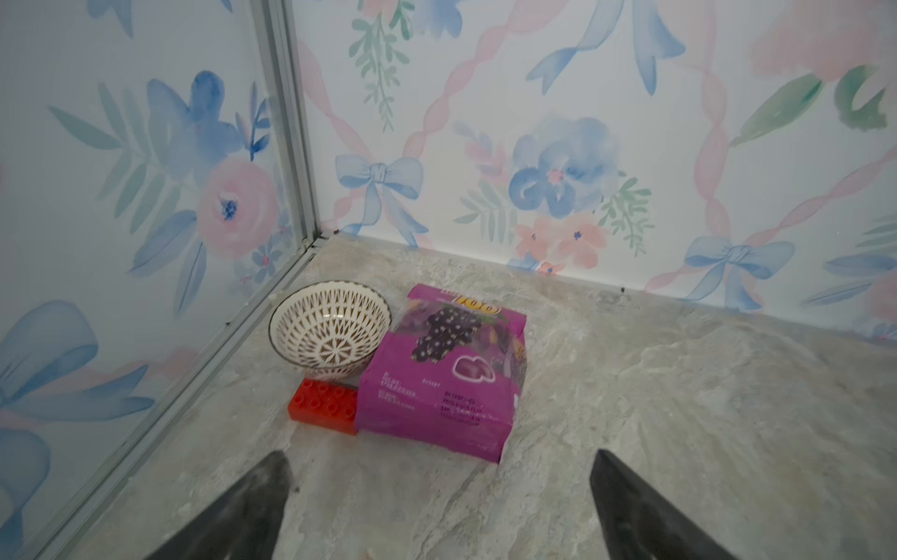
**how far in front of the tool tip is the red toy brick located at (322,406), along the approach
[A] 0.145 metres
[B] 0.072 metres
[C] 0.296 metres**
A

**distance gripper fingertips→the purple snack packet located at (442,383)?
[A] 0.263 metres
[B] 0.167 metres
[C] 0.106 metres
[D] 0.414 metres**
B

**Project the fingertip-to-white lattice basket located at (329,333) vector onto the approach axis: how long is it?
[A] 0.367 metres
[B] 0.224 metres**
B

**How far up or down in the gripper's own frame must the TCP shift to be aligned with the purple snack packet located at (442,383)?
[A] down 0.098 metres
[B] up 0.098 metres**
A

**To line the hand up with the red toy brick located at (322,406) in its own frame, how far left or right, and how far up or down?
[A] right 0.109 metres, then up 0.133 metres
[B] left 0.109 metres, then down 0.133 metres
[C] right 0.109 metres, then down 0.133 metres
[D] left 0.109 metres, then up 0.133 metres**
B

